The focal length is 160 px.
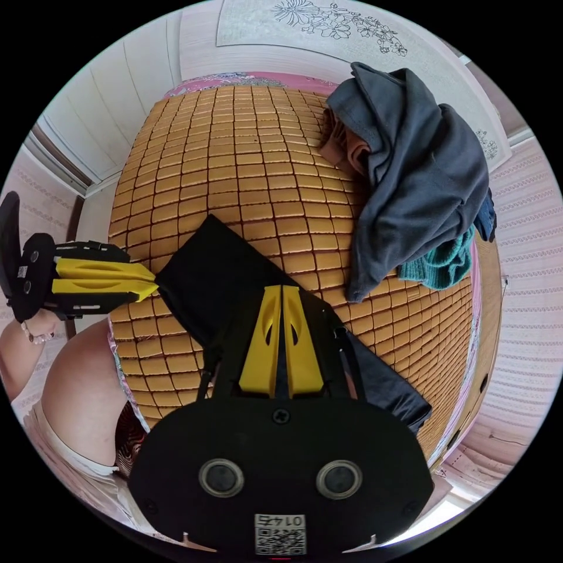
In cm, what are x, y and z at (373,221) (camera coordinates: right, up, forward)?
(11.5, 8.3, 18.1)

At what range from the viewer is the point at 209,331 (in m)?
0.147

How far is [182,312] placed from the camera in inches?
5.68

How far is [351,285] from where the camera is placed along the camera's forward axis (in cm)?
17.3

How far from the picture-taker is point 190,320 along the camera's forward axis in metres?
0.145

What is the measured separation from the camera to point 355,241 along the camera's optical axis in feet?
0.580

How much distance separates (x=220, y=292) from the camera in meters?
0.153

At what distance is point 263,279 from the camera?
0.529 ft

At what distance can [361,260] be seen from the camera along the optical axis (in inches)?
6.89

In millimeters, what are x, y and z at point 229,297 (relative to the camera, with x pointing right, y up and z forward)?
(-51, -9, 154)

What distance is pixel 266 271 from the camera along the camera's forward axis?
0.527 ft
